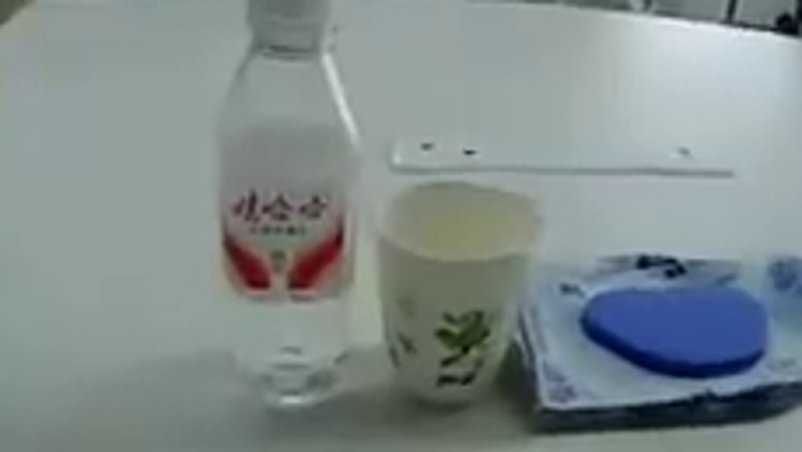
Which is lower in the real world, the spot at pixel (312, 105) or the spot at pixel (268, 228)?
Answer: spot at pixel (268, 228)
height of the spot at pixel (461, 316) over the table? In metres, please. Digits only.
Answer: 0.054
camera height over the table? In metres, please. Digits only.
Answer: 0.225
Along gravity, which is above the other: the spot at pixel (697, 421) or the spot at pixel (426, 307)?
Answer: spot at pixel (426, 307)
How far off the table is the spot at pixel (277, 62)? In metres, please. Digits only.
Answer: 0.148
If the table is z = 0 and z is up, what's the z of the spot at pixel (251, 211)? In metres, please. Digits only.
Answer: 0.098
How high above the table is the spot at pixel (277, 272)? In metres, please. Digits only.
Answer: 0.073
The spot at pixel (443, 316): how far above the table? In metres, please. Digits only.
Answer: 0.053
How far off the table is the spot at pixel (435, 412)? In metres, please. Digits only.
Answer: 0.000
